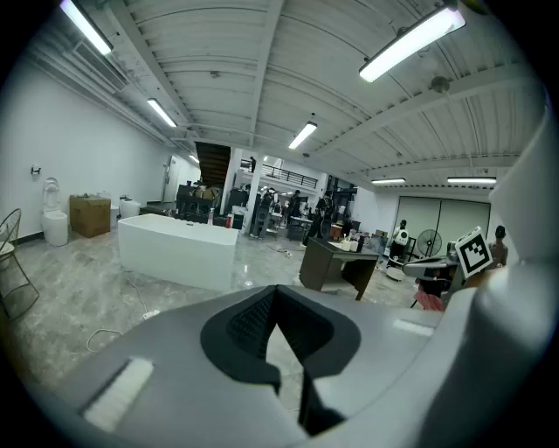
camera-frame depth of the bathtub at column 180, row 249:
116.3 centimetres.
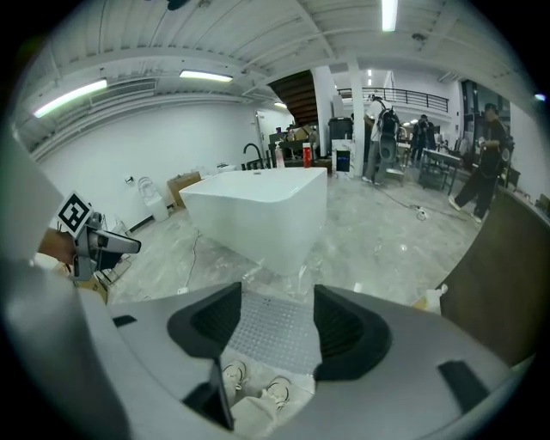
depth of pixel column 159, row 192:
244.7 centimetres.
